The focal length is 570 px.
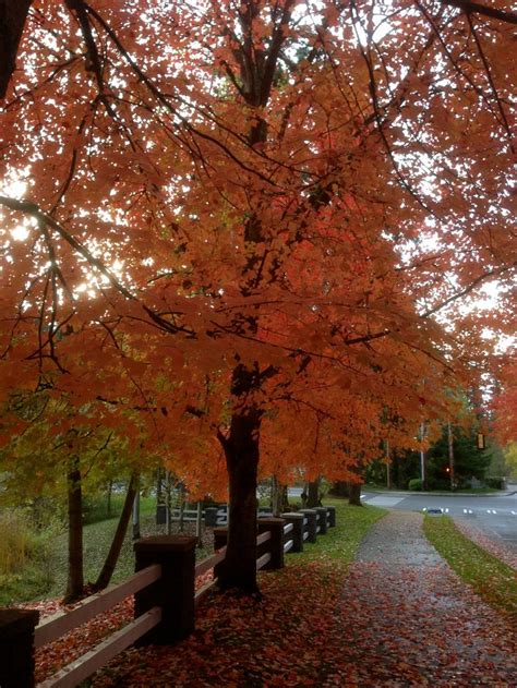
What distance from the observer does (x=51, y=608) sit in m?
11.0

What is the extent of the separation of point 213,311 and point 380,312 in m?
1.18

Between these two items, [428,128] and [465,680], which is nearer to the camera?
[465,680]

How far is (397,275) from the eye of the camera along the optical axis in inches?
304

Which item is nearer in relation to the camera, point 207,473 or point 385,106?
point 385,106

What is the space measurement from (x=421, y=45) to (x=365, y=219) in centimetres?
190

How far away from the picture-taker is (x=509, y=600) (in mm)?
9039

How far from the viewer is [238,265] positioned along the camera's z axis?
21.1 ft

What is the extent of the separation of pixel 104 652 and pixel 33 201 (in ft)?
12.4

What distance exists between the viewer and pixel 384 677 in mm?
5203

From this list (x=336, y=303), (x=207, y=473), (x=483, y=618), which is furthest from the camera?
(x=207, y=473)

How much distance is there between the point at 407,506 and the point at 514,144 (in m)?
35.2

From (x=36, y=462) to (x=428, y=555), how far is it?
33.3 ft

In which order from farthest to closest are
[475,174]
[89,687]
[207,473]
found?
[207,473] → [475,174] → [89,687]

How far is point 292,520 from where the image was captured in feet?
45.3

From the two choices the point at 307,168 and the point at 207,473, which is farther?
the point at 207,473

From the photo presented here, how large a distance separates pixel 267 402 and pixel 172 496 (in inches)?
757

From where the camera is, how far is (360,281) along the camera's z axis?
692cm

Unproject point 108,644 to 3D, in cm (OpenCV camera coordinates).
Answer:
(-113, 228, 434)

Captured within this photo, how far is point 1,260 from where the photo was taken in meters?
4.74

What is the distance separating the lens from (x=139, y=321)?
10.9 feet

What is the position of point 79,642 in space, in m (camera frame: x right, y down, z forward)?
(-2.36, 3.93, 7.55)

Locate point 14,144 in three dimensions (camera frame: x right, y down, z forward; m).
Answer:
(-2.24, -1.83, 5.27)
